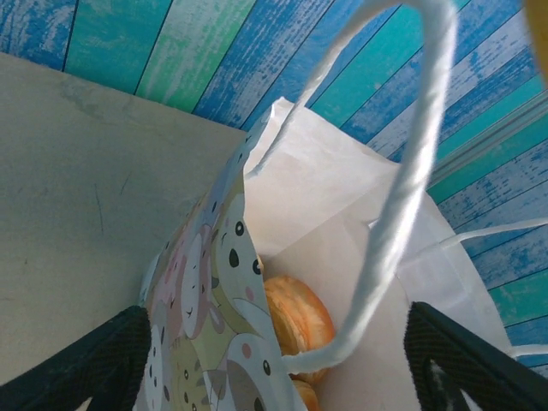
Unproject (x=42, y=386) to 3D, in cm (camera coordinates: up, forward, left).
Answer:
(-3.0, 5.6, 3.9)

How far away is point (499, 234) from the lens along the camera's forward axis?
75.6 centimetres

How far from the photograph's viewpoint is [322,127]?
19.7 centimetres

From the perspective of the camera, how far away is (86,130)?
1.361ft

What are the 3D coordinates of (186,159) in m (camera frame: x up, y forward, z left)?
(0.067, 0.488, 0.130)

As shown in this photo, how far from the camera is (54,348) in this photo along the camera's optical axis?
28.4cm

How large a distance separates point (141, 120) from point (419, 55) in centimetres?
47.0

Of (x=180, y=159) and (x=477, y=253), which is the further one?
(x=477, y=253)

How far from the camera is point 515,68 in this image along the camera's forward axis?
0.64 m

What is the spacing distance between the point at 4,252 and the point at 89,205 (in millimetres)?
89

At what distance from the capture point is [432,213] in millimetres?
227

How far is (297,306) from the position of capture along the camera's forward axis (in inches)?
10.07

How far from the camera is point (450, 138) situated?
79.3 centimetres

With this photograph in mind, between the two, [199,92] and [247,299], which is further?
[199,92]

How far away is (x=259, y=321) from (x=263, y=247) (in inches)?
8.26

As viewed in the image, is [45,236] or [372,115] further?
[372,115]

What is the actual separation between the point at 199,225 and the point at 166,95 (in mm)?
412
